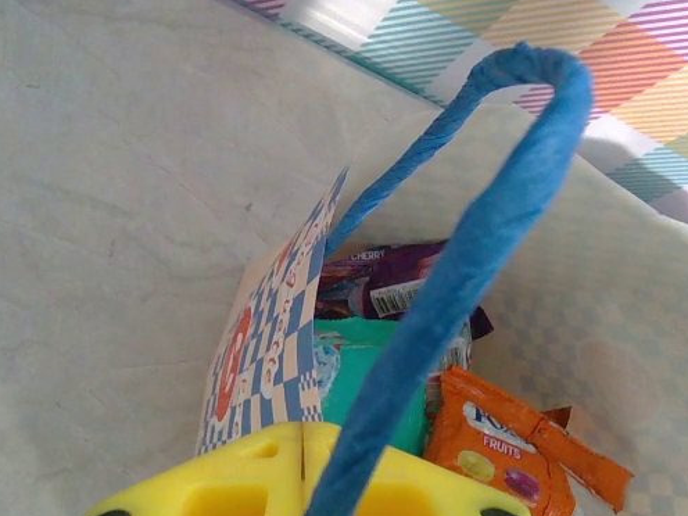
1. Estimate depth: pixel (604, 509). Tell me briefly.
About 28.9 cm.
2. What distance separates pixel (24, 83) from the camera? Tell me briefly.
It's 37.4 cm away.
3. At what distance from the camera does pixel (89, 468) appear? Tell me briefly.
32.5 cm from the camera.
4. What distance is there between pixel (125, 247) and pixel (89, 468)? Tell me briefly.
roughly 14.7 cm
5. From the camera's point of view, which is nearer: pixel (39, 494) or pixel (125, 247)? Tell me briefly.
It looks like pixel (39, 494) is nearer.
